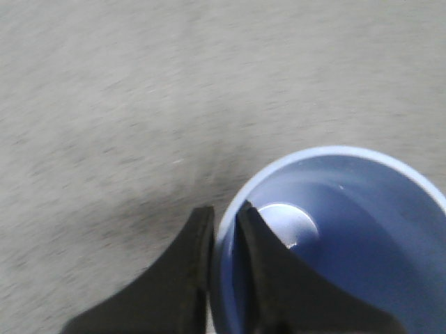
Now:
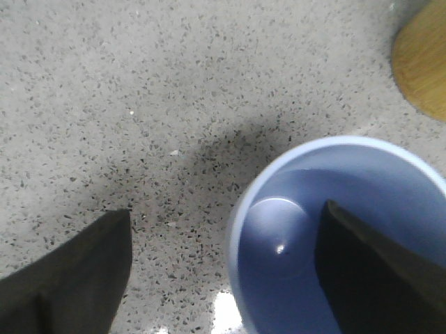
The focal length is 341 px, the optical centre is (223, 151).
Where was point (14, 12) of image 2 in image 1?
[263, 47]
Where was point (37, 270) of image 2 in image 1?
on the gripper
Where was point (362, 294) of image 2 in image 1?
on the gripper
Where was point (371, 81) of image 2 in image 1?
out of view
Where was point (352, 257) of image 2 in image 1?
on the gripper
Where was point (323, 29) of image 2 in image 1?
out of view
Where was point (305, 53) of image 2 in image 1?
out of view
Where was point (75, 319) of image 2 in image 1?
on the gripper
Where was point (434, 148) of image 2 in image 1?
out of view
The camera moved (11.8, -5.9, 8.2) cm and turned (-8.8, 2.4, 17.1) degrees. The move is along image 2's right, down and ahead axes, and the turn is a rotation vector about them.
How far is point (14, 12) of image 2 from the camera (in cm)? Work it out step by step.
Match in image 1: (263, 47)
Lens distortion: small
Without the rotation = (263, 47) rotated by (8.8, -2.4, -17.1) degrees = (208, -18)
Disparity in x = 208 - 14 = 194 px
Pixels from centre = 208 - 223 = -15 px
Depth = (focal length * move right - pixels from centre * move ahead) / disparity = (341 * 11.8 - (-15) * 8.2) / 194 = (4023.8 - (-123)) / 194 = 4146.8 / 194 = 21.4 cm
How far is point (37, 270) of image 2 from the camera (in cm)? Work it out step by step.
Match in image 1: it moves with the camera, so can't triangulate
Depth: about 7.4 cm
